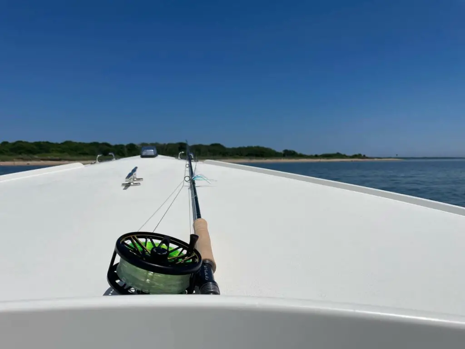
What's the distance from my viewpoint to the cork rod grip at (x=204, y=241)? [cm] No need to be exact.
58
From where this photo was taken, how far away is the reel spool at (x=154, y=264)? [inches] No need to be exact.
16
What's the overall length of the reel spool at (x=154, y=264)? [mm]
104
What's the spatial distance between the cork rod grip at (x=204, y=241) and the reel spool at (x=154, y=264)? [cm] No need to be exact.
18
